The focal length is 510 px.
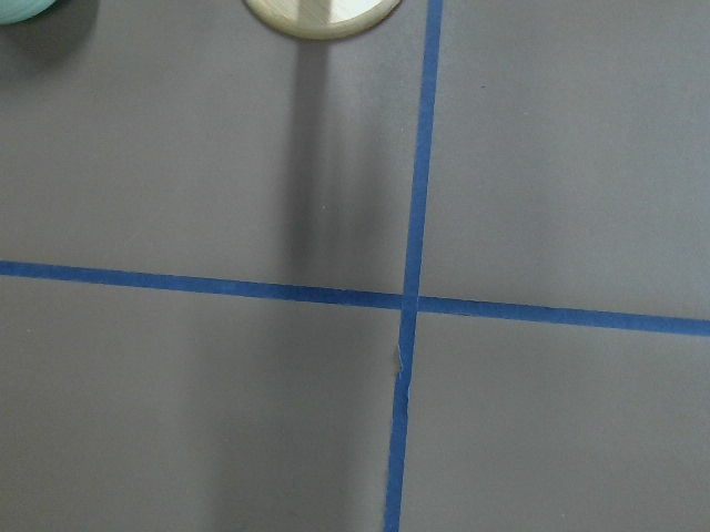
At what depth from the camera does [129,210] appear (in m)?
0.350

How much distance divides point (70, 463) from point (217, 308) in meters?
0.139

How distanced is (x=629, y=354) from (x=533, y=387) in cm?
6.4

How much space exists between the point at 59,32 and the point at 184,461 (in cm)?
31.4

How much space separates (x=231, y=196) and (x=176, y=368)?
120 millimetres

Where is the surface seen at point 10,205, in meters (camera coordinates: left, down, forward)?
(0.240, -0.041, 0.356)

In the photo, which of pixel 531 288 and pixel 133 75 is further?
pixel 133 75

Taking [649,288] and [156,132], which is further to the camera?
[156,132]

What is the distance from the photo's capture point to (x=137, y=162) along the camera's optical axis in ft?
1.160

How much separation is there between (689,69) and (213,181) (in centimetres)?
32.6

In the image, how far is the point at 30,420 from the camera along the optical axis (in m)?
0.339

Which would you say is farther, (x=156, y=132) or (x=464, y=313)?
(x=156, y=132)

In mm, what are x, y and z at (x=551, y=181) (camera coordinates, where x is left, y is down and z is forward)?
(-128, -54, 336)

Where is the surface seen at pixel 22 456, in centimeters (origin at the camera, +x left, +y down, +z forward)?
(22.0, 12.7, 33.7)

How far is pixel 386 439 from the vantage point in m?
0.325

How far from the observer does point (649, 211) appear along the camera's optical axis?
0.330 m

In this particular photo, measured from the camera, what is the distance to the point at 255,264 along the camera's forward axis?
0.342 meters

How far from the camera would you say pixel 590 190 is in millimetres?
333

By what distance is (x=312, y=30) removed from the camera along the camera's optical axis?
1.143 ft

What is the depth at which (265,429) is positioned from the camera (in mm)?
330

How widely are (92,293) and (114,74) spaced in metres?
0.154
